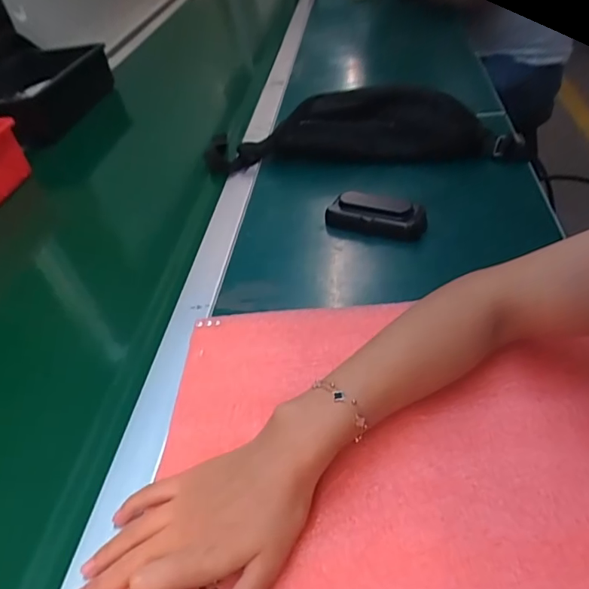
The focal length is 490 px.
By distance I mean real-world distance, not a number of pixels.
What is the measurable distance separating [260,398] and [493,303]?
0.610 ft

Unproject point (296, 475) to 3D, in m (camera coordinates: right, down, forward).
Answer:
(0.001, 0.108, 0.293)

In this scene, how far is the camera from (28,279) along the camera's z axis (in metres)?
0.944

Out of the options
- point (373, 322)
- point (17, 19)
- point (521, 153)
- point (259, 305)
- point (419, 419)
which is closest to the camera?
point (419, 419)

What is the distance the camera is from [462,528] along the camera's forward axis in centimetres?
29.1

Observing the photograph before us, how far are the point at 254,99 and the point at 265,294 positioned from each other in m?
0.938

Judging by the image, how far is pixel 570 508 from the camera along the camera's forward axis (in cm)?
28.7

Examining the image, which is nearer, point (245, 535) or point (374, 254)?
point (245, 535)

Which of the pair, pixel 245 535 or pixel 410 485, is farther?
pixel 410 485

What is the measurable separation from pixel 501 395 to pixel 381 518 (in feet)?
0.412

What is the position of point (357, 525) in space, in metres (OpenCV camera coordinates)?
(0.039, 0.142, 0.303)

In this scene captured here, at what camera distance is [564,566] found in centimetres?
26.6

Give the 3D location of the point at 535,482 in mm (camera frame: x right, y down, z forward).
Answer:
(148, 116, 302)

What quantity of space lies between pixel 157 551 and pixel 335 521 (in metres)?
0.109

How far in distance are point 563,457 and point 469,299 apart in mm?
116

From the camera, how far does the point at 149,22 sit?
41.79 inches

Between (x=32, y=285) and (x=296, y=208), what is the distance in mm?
646

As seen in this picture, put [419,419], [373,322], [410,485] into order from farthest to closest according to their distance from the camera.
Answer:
1. [373,322]
2. [419,419]
3. [410,485]

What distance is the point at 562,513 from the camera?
11.24 inches

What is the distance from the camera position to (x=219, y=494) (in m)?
0.297

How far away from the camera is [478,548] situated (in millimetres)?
281

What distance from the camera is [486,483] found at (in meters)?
0.308
